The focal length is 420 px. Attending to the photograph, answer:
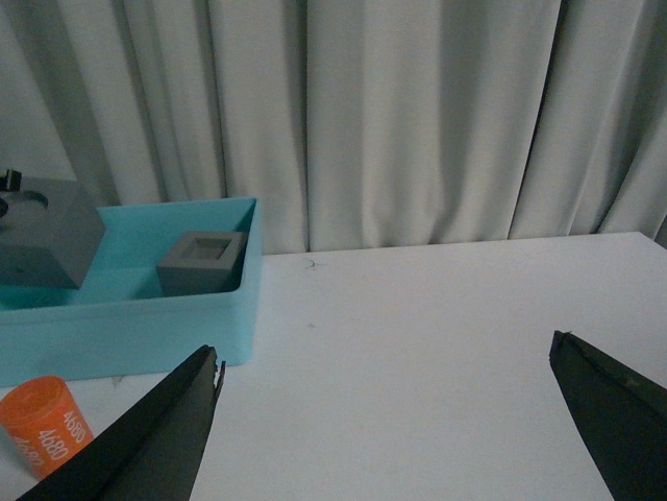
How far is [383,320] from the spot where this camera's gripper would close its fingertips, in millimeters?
425

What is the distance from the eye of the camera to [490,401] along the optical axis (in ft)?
1.35

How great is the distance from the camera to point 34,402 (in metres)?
0.32

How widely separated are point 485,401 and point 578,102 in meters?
0.41

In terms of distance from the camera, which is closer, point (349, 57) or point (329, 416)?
point (329, 416)

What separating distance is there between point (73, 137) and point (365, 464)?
54.1 cm

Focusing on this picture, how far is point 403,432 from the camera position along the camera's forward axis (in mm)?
384

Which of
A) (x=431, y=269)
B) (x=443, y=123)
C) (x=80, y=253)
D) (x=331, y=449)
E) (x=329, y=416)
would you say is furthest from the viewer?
(x=431, y=269)

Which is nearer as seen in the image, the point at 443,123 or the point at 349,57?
the point at 349,57

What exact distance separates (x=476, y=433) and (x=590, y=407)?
1.088 ft

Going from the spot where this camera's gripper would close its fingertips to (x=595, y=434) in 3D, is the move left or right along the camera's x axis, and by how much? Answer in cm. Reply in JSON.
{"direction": "right", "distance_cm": 4.7}

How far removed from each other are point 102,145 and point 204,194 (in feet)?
0.46

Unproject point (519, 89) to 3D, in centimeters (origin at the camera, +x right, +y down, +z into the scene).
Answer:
(23.7, -21.2, 52.6)

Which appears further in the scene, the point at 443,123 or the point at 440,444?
the point at 443,123

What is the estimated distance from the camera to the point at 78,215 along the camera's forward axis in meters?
0.45

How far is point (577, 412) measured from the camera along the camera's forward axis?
9.2 centimetres

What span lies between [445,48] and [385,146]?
5.56 inches

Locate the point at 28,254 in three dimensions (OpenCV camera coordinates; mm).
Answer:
(-299, -1, 402)

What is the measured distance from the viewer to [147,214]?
592 mm

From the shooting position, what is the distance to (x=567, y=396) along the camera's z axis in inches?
3.77

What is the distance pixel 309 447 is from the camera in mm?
373

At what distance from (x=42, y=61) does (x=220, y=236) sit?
30.0 centimetres

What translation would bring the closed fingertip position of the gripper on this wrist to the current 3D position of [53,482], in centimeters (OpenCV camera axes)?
(-5.0, 1.1, -3.9)

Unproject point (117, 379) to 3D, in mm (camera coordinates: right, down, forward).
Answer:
(-234, 134, 445)

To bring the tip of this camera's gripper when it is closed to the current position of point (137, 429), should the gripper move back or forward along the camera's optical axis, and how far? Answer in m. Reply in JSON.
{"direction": "back", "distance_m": 0.029}

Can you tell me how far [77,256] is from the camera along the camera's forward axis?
44.2 centimetres

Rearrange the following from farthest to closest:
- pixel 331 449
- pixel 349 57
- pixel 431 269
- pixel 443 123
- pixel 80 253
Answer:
1. pixel 431 269
2. pixel 443 123
3. pixel 349 57
4. pixel 80 253
5. pixel 331 449
